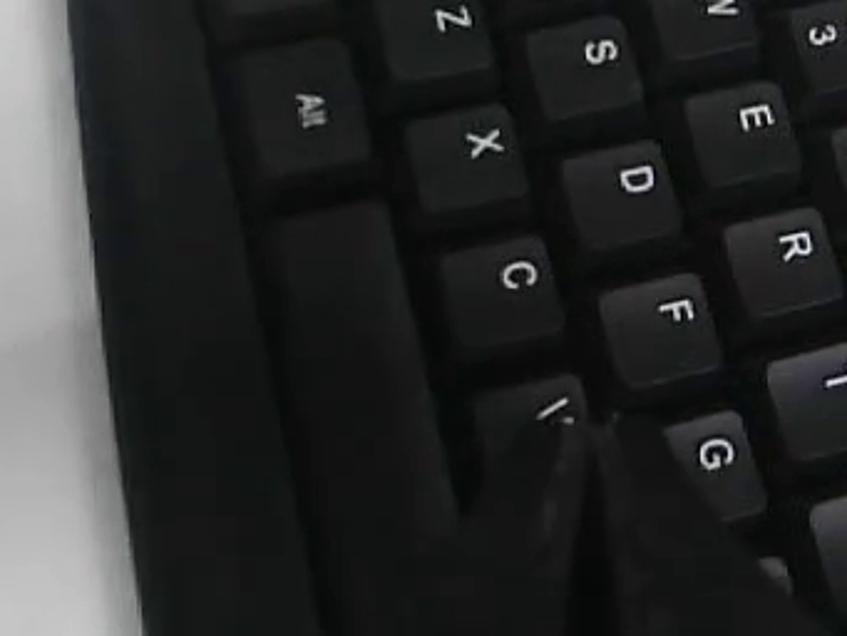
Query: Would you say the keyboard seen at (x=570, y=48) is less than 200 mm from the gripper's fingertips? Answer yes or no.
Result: yes
